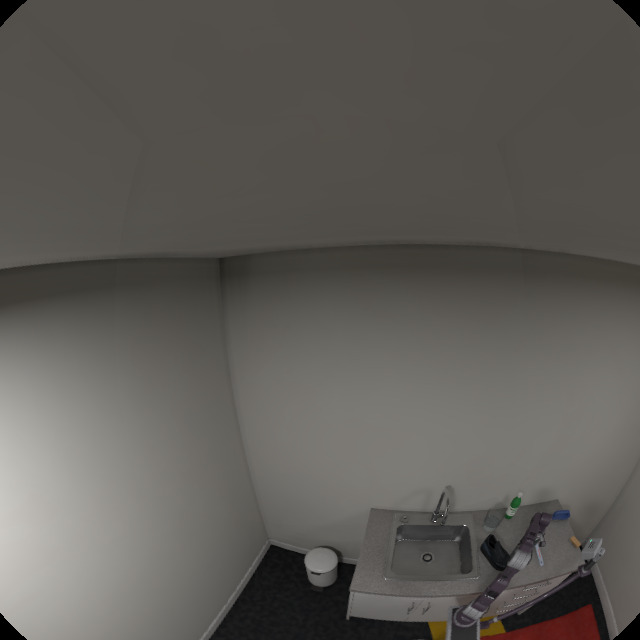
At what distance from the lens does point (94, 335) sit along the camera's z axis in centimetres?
67.7

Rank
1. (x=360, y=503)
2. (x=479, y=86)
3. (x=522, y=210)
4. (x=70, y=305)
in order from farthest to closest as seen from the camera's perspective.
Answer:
(x=360, y=503) → (x=70, y=305) → (x=522, y=210) → (x=479, y=86)

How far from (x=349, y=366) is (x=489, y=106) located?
1.202 meters

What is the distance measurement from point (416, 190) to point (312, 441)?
1408 mm

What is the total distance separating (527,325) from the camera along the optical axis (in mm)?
950

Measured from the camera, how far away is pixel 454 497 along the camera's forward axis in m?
1.201

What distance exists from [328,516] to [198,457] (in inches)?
40.88

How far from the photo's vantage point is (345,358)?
1.250 meters

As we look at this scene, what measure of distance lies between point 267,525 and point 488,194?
8.329ft

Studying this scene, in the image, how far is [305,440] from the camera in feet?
4.651

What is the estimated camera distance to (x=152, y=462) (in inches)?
34.28

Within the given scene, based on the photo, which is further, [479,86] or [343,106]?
[343,106]

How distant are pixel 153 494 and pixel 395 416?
124.4 centimetres

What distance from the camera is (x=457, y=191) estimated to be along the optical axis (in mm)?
313

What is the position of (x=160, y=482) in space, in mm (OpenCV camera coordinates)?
(-738, 752, 888)

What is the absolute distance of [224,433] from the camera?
1401mm

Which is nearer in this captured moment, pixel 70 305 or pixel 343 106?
pixel 343 106

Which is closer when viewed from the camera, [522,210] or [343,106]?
[343,106]

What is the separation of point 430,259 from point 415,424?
81.1 centimetres

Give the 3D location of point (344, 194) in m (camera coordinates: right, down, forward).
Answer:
(0.037, -0.190, 0.364)

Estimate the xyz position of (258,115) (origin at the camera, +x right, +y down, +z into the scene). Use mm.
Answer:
(-44, -147, 144)

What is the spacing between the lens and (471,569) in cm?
76.6

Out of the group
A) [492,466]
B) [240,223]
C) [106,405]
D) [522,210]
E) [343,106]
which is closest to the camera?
[343,106]
